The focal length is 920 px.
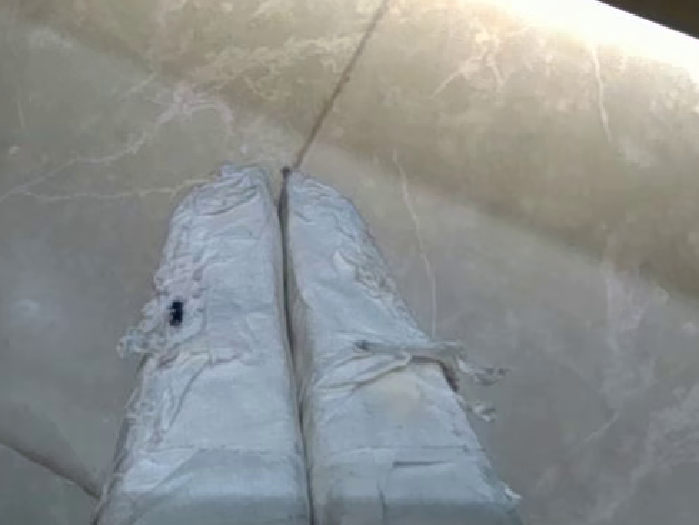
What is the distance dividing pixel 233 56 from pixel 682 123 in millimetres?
359

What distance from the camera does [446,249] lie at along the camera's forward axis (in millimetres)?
730

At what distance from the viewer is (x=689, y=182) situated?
0.760m

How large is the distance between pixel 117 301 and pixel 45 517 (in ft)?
0.551

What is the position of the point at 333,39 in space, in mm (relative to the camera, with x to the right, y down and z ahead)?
(-15, -186, 781)

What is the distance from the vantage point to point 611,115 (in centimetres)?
77.4

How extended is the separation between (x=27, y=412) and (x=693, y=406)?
48.0 centimetres

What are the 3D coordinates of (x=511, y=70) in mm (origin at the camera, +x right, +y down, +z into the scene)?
(127, -156, 782)

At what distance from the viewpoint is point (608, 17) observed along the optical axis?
0.801 m

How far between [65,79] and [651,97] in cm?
47.4

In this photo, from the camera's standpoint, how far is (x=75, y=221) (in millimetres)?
717

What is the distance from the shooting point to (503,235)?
73.7cm

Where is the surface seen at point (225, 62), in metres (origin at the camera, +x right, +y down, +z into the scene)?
(-0.104, -0.167, 0.769)

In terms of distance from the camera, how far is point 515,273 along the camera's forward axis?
0.727 metres

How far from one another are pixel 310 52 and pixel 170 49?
0.386 ft

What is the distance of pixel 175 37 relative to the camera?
2.538 feet

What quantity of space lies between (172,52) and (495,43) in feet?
0.874

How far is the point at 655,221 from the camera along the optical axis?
748 millimetres
